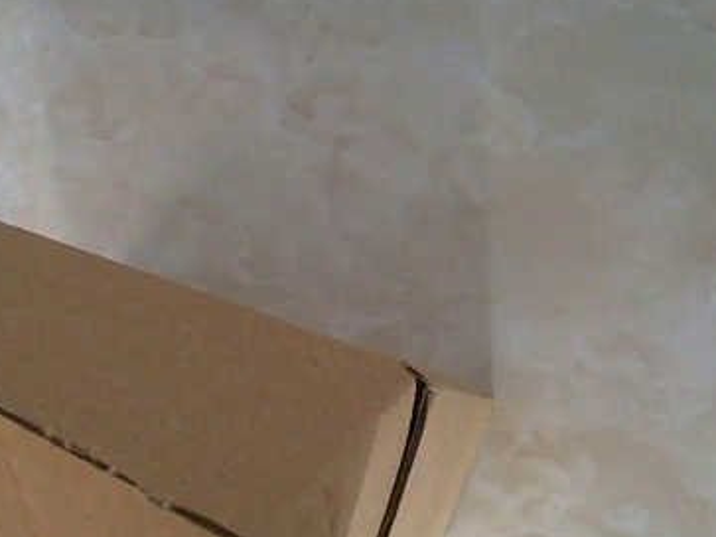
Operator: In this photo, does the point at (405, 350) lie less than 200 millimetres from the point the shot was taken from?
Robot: no
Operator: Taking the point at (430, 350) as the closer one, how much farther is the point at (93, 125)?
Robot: The point at (93, 125) is farther by 52 millimetres.
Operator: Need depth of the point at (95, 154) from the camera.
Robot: The point at (95, 154) sits about 312 millimetres away.
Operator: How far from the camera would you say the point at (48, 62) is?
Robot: Close to 325 millimetres.
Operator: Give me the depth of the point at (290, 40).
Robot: It's 294 millimetres away.
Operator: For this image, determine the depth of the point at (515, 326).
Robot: That's 256 millimetres.
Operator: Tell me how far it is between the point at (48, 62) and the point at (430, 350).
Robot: ~202 millimetres
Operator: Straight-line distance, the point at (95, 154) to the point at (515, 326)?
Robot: 179 millimetres
